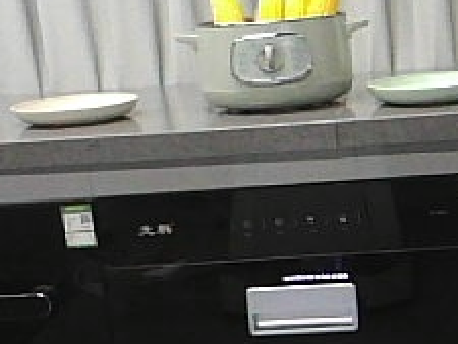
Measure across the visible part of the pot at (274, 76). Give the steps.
True size ≈ 12.7 cm
Endpoints: (271, 22), (277, 109)
Apparent size = √((277 − 271)² + (109 − 22)²) = 87 px
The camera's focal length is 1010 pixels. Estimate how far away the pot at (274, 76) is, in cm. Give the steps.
Depth = focal length × true size / apparent size = 1010 × 12.7 / 87 = 147.4 cm
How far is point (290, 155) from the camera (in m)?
1.437
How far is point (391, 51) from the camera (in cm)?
202.0
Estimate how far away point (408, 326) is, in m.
1.510
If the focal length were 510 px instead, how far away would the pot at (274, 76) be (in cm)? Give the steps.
Depth = focal length × true size / apparent size = 510 × 12.7 / 87 = 74.4 cm
